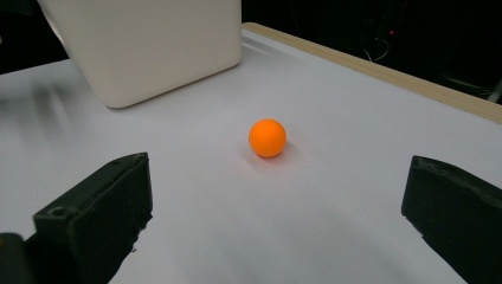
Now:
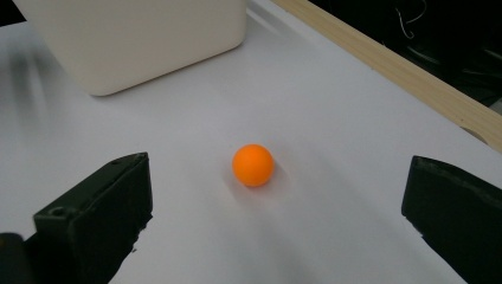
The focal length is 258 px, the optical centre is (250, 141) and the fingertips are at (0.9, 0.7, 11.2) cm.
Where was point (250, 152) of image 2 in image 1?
[266, 125]
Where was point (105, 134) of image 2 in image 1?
[125, 136]
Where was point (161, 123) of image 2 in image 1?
[175, 124]
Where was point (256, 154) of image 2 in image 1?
[270, 125]
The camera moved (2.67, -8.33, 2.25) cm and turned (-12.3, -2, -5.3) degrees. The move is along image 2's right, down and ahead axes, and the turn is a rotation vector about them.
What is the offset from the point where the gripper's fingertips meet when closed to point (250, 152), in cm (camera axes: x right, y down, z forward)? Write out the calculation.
Same point in image 1: (266, 125)
Lens distortion: small
Corrected for the turn = (266, 125) rotated by (12.3, 2, 5.3) degrees = (280, 70)
Disparity in y = 70 − 152 = -82 px
Pixels from centre = 70 − 141 = -71 px
Depth = (focal length × move down − pixels from centre × move ahead) / disparity = (258 × (-8.33) − (-71) × 2.25) / (-82) = (-2149.14 − (-159.75)) / (-82) = -1989.39 / (-82) = 24.3 cm
Right of the camera = (x − centre x) × depth / focal length = (250 − 250) × 24.3 / 258 = 0.0 cm
Down from the camera = (y − centre y) × depth / focal length = (152 − 141) × 24.3 / 258 = 1.0 cm
Offset = (right, down, depth) − fingertips = (0.0, 1.0, 24.3) − (0.9, 0.7, 11.2) = (-0.9, 0.3, 13.1) cm
Is that point where the fingertips would close? no
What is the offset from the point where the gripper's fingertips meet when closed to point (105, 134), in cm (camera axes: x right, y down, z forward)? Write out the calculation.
Same point in image 1: (125, 136)
Lens distortion: small
Corrected for the turn = (125, 136) rotated by (12.3, 2, 5.3) degrees = (136, 69)
Disparity in y = 69 − 134 = -65 px
Pixels from centre = 69 − 141 = -72 px
Depth = (focal length × move down − pixels from centre × move ahead) / disparity = (258 × (-8.33) − (-72) × 2.25) / (-65) = (-2149.14 − (-162)) / (-65) = -1987.14 / (-65) = 30.6 cm
Right of the camera = (x − centre x) × depth / focal length = (105 − 250) × 30.6 / 258 = -17.2 cm
Down from the camera = (y − centre y) × depth / focal length = (134 − 141) × 30.6 / 258 = -0.8 cm
Offset = (right, down, depth) − fingertips = (-17.2, -0.8, 30.6) − (0.9, 0.7, 11.2) = (-18.1, -1.5, 19.4) cm
Is that point where the fingertips would close? no
